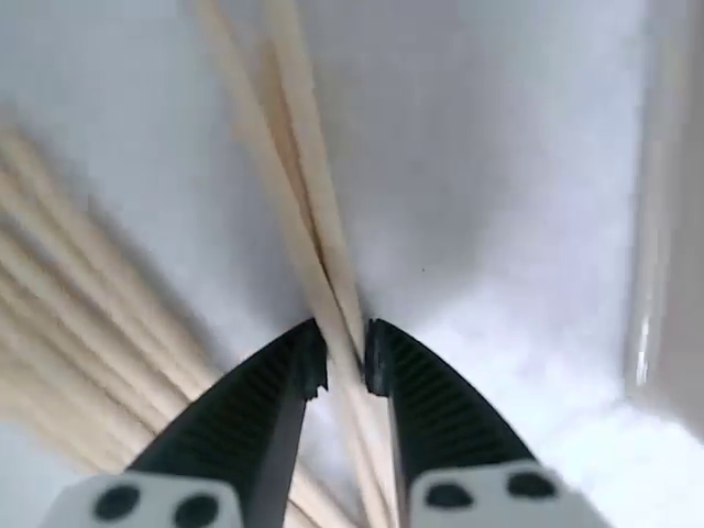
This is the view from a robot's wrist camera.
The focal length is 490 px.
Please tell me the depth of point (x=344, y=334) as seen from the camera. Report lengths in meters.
0.126
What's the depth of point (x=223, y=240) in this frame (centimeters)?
11.6
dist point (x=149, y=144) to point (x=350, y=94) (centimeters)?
4.5
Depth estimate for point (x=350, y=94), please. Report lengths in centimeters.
10.8
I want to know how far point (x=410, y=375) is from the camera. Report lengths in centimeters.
10.6
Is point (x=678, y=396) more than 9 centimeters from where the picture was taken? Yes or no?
yes
